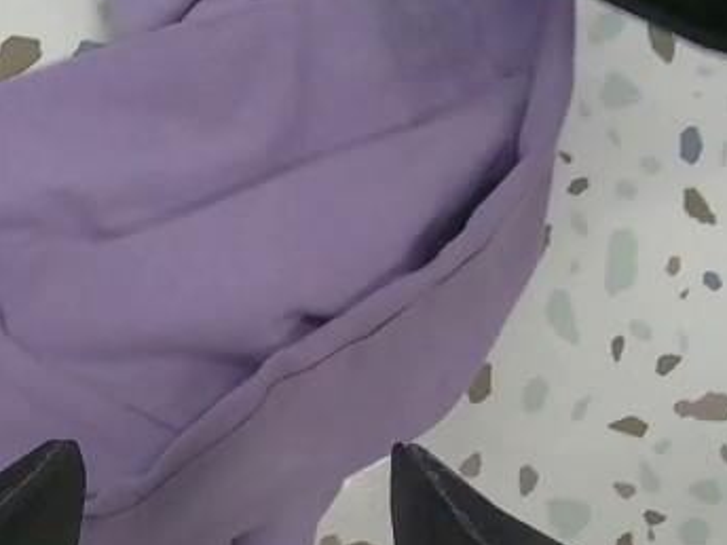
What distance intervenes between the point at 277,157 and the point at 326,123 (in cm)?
1.9

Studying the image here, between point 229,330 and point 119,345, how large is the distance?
0.032 metres

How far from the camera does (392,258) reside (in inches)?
10.30

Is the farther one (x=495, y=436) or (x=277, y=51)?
(x=495, y=436)

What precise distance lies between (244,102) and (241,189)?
2.6 cm

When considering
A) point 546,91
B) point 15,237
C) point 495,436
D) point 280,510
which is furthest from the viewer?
point 495,436

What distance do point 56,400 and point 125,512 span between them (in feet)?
0.128

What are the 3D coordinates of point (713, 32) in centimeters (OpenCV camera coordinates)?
(6.9, -4.7, 17.3)

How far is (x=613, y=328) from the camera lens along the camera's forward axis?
0.331 m

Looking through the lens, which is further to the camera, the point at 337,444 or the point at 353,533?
the point at 353,533

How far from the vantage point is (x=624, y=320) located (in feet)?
1.095

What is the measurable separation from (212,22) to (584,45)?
0.165m

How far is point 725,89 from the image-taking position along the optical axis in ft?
1.213

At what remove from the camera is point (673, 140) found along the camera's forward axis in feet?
1.163

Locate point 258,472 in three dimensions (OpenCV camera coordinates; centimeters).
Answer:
(-3.1, 5.9, 23.7)

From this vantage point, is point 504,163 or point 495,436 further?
point 495,436

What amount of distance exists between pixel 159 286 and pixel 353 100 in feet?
0.278

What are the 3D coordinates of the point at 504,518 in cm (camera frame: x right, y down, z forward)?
(1.8, 3.1, 10.6)

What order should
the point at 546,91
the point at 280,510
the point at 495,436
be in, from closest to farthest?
the point at 280,510 < the point at 546,91 < the point at 495,436

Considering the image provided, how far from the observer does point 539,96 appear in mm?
273

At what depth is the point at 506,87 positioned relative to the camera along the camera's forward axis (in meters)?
0.279

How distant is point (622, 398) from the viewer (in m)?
0.329

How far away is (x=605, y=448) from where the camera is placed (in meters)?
0.323
